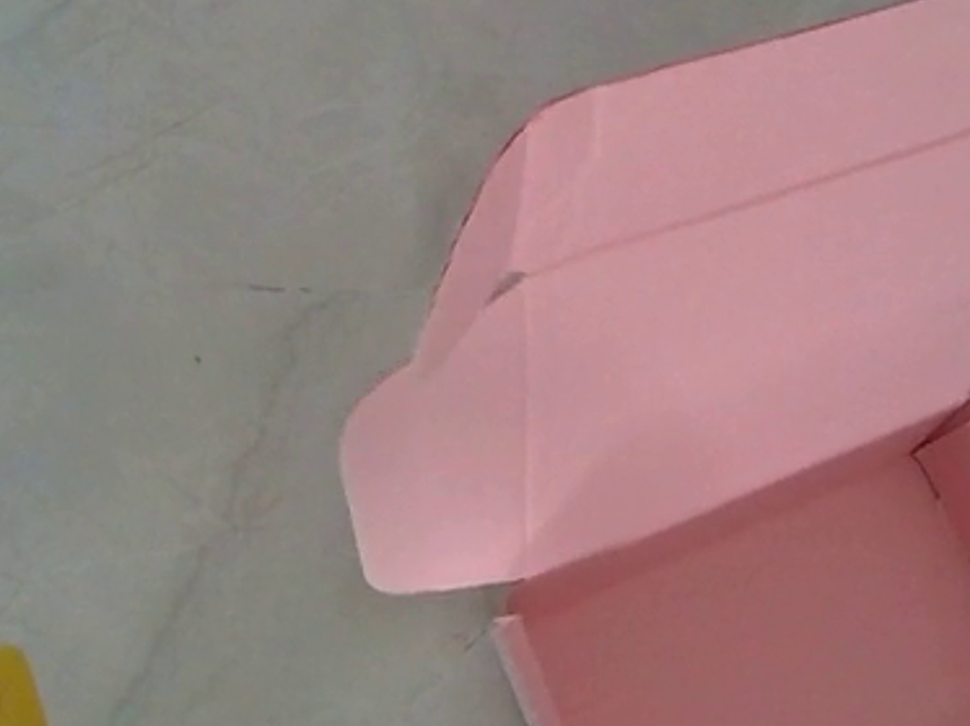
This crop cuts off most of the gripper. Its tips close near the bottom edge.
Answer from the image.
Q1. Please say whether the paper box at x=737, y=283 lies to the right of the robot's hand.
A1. yes

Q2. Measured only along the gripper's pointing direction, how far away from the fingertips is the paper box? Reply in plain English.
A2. Roughly 11.9 cm.

